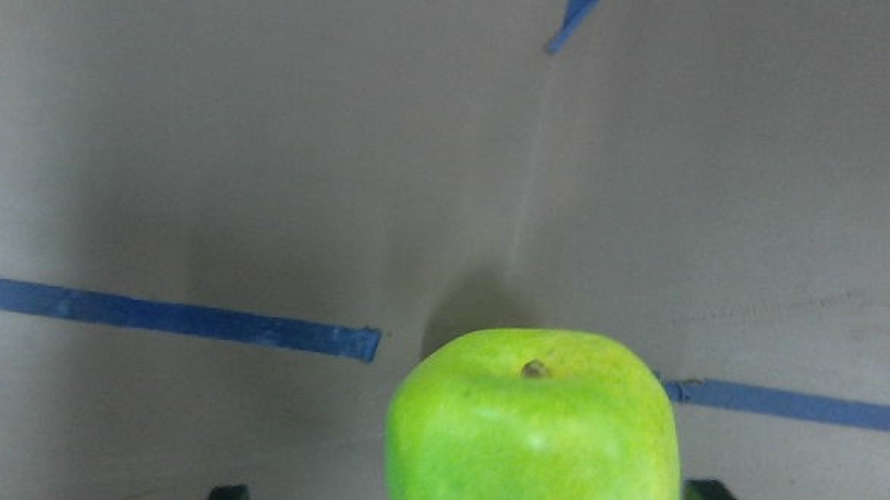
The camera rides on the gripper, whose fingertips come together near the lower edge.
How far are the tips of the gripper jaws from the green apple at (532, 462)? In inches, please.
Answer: 0.7 inches.
